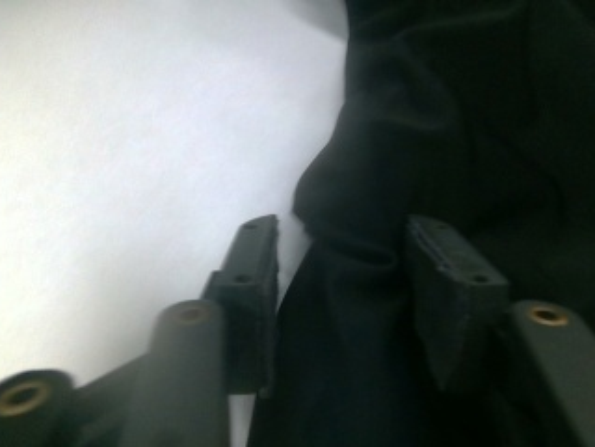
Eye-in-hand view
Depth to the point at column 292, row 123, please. 14.2 centimeters
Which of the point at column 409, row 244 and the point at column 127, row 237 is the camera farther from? The point at column 127, row 237
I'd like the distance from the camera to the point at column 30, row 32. 16.7 centimeters
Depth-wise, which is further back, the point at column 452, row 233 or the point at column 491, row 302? The point at column 452, row 233
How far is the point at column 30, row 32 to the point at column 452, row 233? 18.3 centimeters
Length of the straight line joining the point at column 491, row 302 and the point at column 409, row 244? 2.9 centimeters
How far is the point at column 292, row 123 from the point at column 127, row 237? 6.6 centimeters
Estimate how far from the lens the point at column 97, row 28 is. 16.9 centimeters
